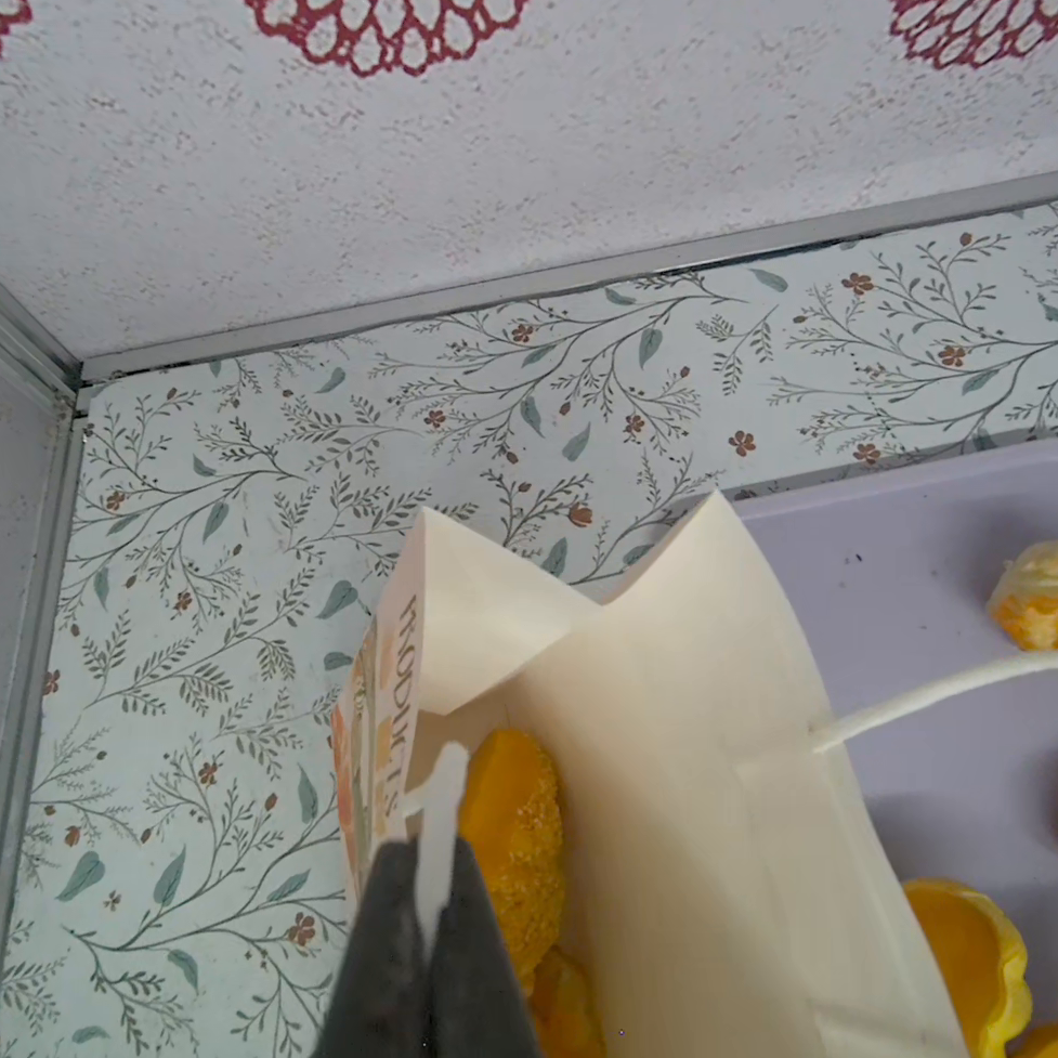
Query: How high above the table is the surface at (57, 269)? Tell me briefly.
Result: It's 8.3 cm up.
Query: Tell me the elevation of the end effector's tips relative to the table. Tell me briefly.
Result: I'd estimate 36.1 cm.
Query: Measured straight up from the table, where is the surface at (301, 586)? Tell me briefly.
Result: It's 0.0 cm up.
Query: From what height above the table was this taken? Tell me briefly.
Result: The camera is at 46.6 cm.
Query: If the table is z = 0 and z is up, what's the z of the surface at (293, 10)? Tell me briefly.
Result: Its height is 22.2 cm.
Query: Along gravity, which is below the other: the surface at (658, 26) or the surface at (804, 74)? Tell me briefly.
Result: It's the surface at (804, 74).
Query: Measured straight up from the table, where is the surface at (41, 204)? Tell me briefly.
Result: Its height is 14.1 cm.
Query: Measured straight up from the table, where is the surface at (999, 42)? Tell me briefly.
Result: Its height is 9.2 cm.
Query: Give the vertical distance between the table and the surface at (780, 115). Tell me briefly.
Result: Its height is 7.5 cm.
